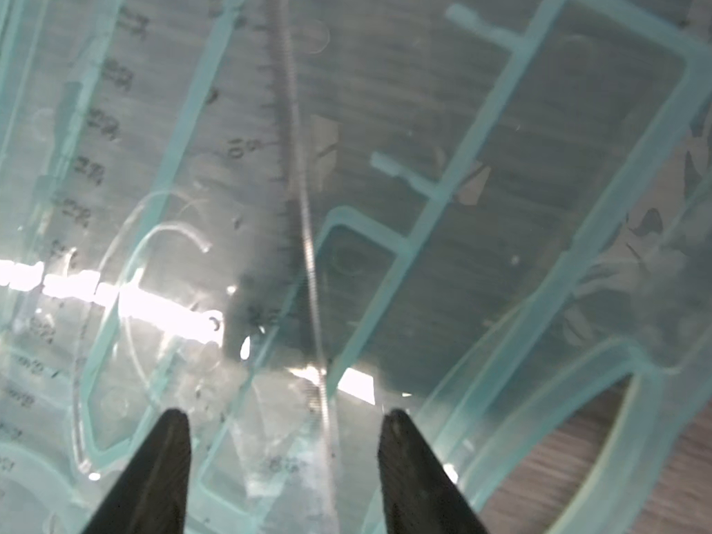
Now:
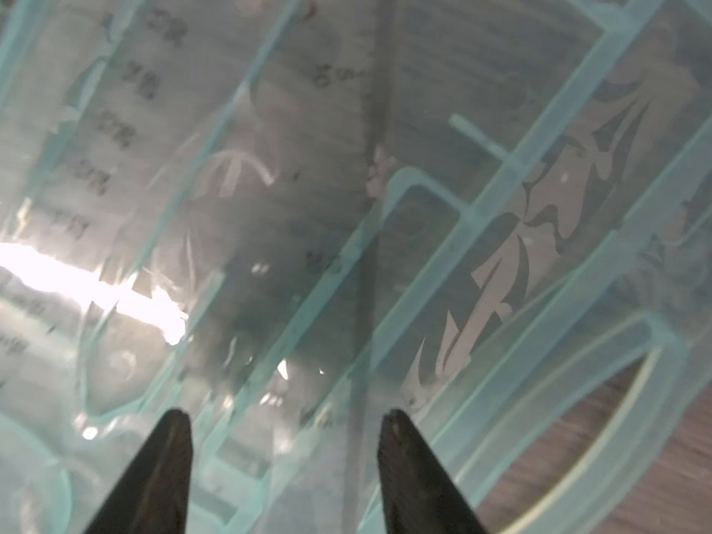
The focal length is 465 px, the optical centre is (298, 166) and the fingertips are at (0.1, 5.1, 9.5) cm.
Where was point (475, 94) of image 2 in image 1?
[392, 131]
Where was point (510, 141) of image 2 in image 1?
[434, 173]
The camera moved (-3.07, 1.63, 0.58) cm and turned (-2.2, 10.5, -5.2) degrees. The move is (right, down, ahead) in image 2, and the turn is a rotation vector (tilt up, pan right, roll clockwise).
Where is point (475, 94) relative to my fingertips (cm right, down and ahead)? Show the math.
Same point in image 1: (392, 131)
Lens distortion: small
Without the rotation = (392, 131) rotated by (2.2, -10.5, 5.2) degrees = (309, 119)
Shift in x = 309 - 475 = -166 px
Pixels from centre = 309 - 298 = 11 px
Depth = (focal length * move right - pixels from centre * move ahead) / shift = (465 * (-3.07) - 11 * 0.58) / (-166) = (-1427.55 - 6.38) / (-166) = -1433.93 / (-166) = 8.6 cm
Right of the camera = (x - centre x) * depth / focal length = (475 - 298) * 8.6 / 465 = 3.3 cm
Down from the camera = (y - centre y) * depth / focal length = (94 - 166) * 8.6 / 465 = -1.3 cm
From the fingertips = (right, down, depth) - fingertips = (3.3, -1.3, 8.6) - (0.1, 5.1, 9.5) = (3.2, -6.4, -0.9) cm
Between the fingers? no
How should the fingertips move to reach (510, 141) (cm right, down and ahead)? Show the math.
Same point in image 1: (434, 173)
Lens distortion: small
Without the rotation = (434, 173) rotated by (2.2, -10.5, 5.2) degrees = (345, 163)
Shift in x = 345 - 510 = -165 px
Pixels from centre = 345 - 298 = 47 px
Depth = (focal length * move right - pixels from centre * move ahead) / shift = (465 * (-3.07) - 47 * 0.58) / (-165) = (-1427.55 - 27.26) / (-165) = -1454.81 / (-165) = 8.8 cm
Right of the camera = (x - centre x) * depth / focal length = (510 - 298) * 8.8 / 465 = 4.0 cm
Down from the camera = (y - centre y) * depth / focal length = (141 - 166) * 8.8 / 465 = -0.5 cm
From the fingertips = (right, down, depth) - fingertips = (4.0, -0.5, 8.8) - (0.1, 5.1, 9.5) = (3.9, -5.6, -0.7) cm
Between the fingers? no
